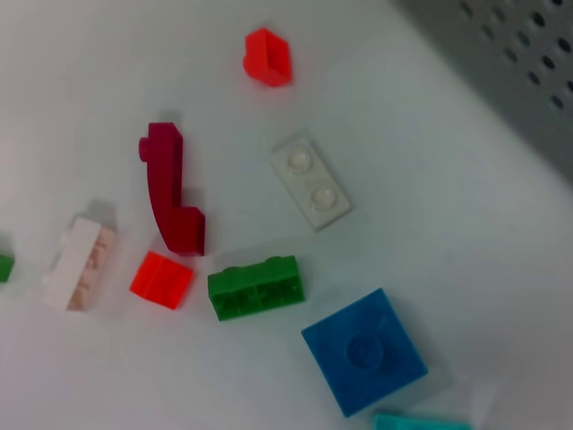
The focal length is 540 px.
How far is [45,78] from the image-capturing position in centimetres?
21.6

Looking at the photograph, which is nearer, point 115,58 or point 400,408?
point 400,408

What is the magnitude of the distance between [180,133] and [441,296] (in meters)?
0.114

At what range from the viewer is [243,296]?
0.617ft

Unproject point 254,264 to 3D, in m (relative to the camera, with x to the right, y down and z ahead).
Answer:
(-0.013, 0.016, 0.190)

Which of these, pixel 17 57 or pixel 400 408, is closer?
pixel 400 408

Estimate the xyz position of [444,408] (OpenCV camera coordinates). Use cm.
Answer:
(5.2, 6.4, 18.6)

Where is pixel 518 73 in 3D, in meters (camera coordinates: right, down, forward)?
(0.072, -0.046, 0.173)

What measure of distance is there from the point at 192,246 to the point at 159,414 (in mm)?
59

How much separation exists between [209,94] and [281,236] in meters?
0.063

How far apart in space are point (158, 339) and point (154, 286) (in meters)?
0.021

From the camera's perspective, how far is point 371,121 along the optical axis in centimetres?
20.9

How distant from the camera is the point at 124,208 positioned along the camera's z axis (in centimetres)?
20.4

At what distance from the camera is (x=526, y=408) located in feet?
0.610

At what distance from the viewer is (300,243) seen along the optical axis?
200 mm

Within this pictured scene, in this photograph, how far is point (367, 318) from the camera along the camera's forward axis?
18.6cm

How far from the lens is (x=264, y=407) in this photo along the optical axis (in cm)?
18.8

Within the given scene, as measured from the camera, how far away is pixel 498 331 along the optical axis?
19.1cm

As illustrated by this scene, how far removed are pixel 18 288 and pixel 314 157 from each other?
0.388 feet

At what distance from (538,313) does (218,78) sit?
0.483 feet
